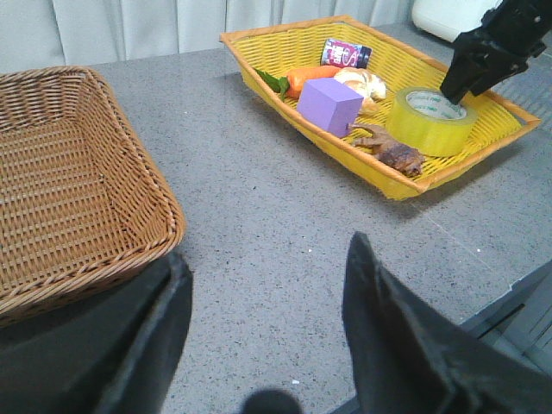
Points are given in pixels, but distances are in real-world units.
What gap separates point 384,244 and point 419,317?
37.5 cm

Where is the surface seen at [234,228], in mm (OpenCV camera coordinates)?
(-44, 42, 441)

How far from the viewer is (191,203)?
1.521ft

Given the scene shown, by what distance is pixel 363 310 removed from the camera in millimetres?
101

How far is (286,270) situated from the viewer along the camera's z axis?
404 millimetres

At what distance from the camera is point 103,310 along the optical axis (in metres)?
0.082

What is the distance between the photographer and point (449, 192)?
52.5cm

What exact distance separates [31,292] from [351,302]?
0.839ft

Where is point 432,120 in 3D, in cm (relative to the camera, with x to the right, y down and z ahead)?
(19.8, -8.6, 54.1)

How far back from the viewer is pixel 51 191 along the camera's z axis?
1.428ft

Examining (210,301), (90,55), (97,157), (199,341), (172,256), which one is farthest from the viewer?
(90,55)

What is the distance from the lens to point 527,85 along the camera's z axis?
31.45 inches

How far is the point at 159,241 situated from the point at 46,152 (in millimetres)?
245

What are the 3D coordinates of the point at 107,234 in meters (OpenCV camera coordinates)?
(-0.159, 0.043, 0.399)

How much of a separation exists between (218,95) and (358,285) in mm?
589

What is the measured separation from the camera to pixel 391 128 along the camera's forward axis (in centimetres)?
59.5

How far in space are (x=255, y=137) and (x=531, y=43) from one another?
350mm

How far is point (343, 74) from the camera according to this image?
0.636m

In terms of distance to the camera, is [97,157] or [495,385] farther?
[97,157]

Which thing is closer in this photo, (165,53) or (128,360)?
(128,360)

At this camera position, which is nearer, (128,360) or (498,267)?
(128,360)

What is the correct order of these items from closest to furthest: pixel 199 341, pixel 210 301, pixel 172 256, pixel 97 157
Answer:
pixel 172 256 < pixel 199 341 < pixel 210 301 < pixel 97 157

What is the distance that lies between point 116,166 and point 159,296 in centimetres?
37.7
